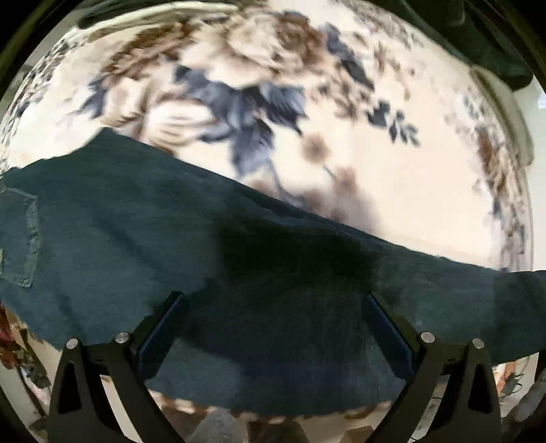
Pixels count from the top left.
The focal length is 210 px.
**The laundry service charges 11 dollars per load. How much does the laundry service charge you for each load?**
11 dollars

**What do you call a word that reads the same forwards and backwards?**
A word that reads the same in both directions is called a palindrome.

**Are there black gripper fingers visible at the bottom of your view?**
Yes, black gripper fingers are visible along the bottom edge.

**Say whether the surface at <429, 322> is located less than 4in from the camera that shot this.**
no

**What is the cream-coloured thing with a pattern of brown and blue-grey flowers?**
A piece of floral fabric

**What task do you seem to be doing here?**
Handling or folding clothes

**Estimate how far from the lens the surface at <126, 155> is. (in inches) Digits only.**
5.4

